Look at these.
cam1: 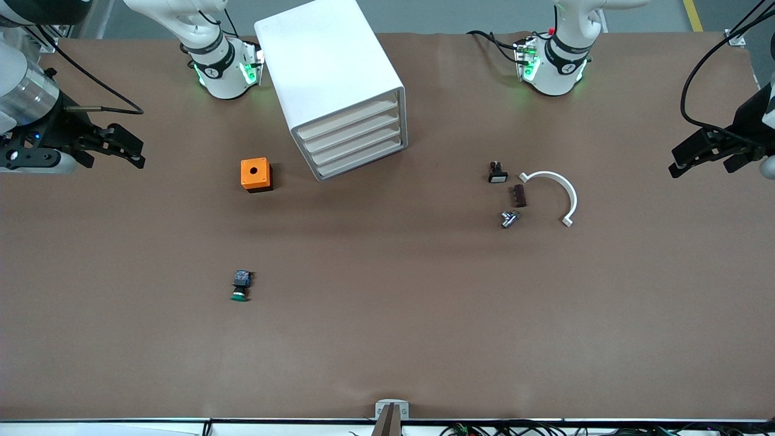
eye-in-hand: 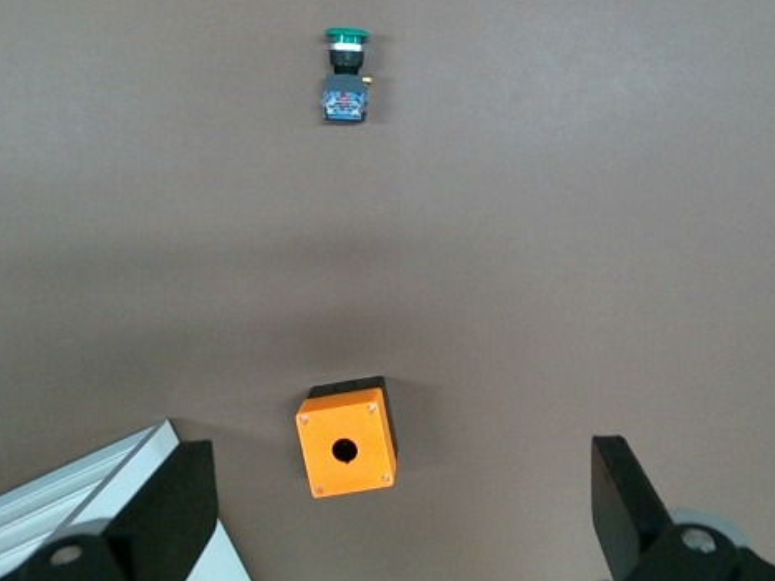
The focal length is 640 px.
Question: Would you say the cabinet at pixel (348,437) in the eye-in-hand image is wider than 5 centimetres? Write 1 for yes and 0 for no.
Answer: 1

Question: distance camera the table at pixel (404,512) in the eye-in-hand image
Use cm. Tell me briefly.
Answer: About 62.3 centimetres.

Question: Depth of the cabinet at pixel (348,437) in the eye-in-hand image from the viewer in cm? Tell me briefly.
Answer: 54.7 centimetres from the camera.

